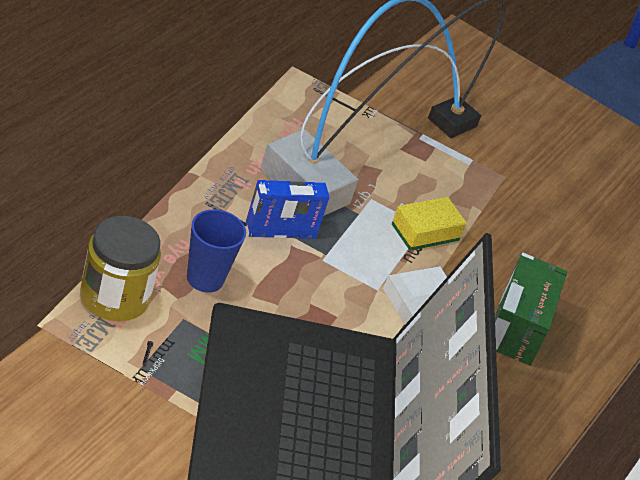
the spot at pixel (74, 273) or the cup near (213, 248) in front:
the cup near (213, 248)
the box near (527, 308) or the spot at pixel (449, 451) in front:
the spot at pixel (449, 451)
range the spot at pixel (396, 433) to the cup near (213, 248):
0.32 meters
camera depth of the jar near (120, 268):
1.83 meters
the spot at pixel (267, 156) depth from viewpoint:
2.14 meters
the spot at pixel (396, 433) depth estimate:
1.84 meters
